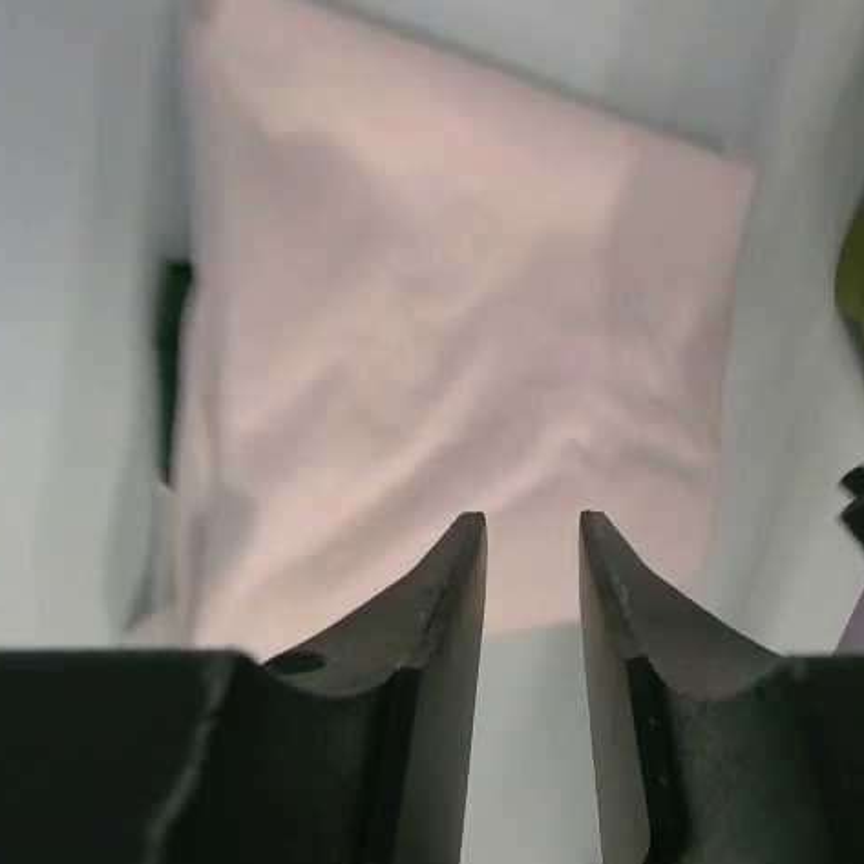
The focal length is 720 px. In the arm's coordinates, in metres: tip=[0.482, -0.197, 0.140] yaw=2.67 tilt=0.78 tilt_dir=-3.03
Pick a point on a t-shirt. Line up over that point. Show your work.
T-shirt: pixel (441, 364)
Going straight down, the gripper lands at: (303, 374)
Error right in the image ≈ 0.051 m
Error up in the image ≈ -0.010 m
Image right, in the arm's axes = (cos(yaw), sin(yaw)) = (cos(2.67), sin(2.67)) = (-0.891, 0.454)
Image up, in the arm's axes = (-sin(yaw), cos(yaw)) = (-0.454, -0.891)
Move = error right × image right + error up × image up = 0.051 × (-0.891, 0.454) + (-0.010) × (-0.454, -0.891) = (-0.041, 0.032) m
Target = tip + move = (0.482, -0.197) + (-0.041, 0.032) = (0.441, -0.165) m
Distance to move = √((-0.041)² + 0.032²) = 0.052 m
Lined up already (within 0.02 m)? 0.052 ≥ 0.02, so no
